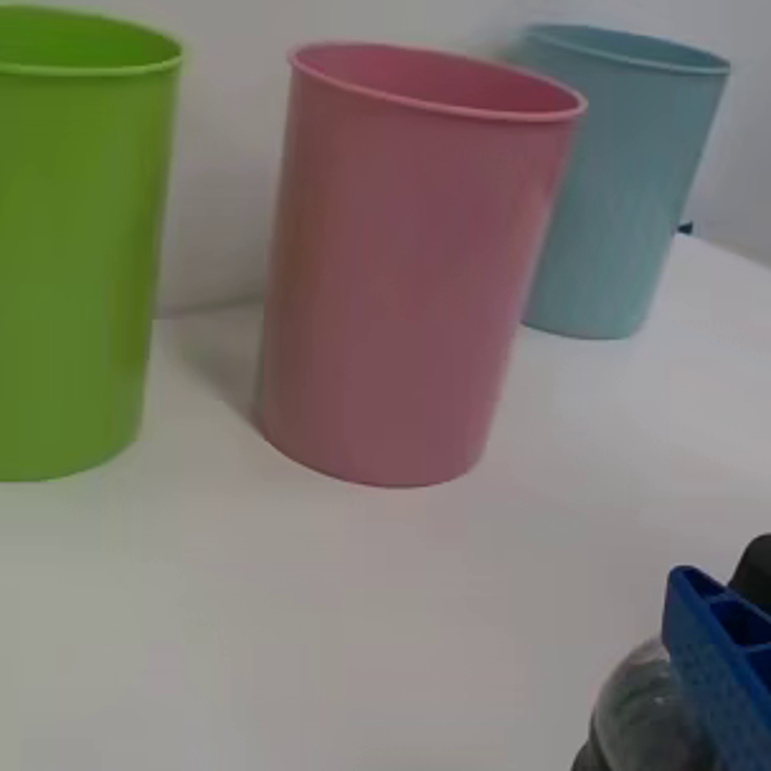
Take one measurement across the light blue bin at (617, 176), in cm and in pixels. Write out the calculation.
Real size ≈ 26.8 cm
Opposite edges: (548, 333), (623, 33)
Apparent size = sqrt((623 - 548)^2 + (333 - 33)^2) = 309 px
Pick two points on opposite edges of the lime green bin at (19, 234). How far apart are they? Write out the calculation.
Real size ≈ 27.1 cm
Opposite edges: (20, 6), (20, 480)
Apparent size = 480 - 6 = 474 px
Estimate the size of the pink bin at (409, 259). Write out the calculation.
Real size ≈ 27.2 cm
Opposite edges: (358, 484), (444, 53)
Apparent size = sqrt((444 - 358)^2 + (484 - 53)^2) = 439 px
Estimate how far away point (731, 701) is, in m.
0.12
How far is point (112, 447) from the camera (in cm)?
57.0
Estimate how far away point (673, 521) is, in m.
0.59
